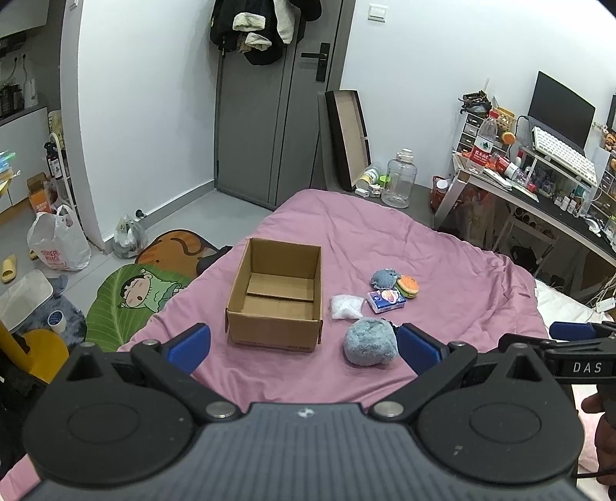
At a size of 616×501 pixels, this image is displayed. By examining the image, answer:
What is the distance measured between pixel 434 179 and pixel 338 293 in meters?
0.834

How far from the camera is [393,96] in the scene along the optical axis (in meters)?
1.146

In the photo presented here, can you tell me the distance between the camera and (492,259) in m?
0.784

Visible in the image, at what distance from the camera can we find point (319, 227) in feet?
2.640

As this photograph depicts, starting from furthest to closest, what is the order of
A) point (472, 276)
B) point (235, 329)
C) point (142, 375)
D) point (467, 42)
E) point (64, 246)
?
point (64, 246), point (467, 42), point (472, 276), point (235, 329), point (142, 375)

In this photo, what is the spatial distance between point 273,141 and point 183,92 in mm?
608

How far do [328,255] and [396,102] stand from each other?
0.918 meters

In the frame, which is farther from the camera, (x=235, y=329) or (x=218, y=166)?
(x=218, y=166)

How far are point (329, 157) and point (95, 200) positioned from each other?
1.097m

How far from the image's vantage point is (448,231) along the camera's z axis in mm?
1307

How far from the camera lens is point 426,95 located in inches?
42.10

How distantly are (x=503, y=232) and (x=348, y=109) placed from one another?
88.9 centimetres

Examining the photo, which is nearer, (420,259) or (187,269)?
(420,259)

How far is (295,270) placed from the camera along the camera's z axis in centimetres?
62.3

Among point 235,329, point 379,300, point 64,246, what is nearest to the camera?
point 235,329

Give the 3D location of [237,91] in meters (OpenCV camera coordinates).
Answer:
(-0.400, -0.979, 1.465)

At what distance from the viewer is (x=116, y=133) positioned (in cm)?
103.5

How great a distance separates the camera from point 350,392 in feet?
1.403

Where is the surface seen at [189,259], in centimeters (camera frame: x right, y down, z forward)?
(-56.0, 1.4, 130.7)

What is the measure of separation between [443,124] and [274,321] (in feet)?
3.902

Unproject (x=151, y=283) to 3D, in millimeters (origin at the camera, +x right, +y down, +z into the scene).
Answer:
(-684, 119, 1141)

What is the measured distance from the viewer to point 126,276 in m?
1.138

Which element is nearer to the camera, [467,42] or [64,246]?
[467,42]
